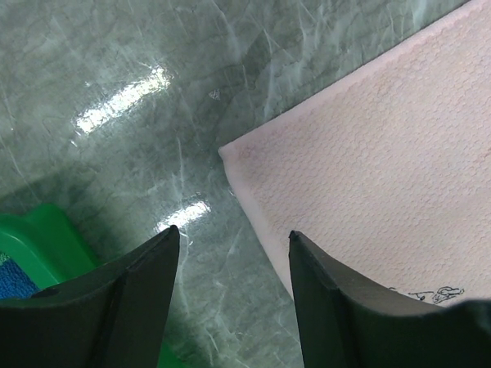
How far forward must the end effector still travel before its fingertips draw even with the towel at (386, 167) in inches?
2.9 inches

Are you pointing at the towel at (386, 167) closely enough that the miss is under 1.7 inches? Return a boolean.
false

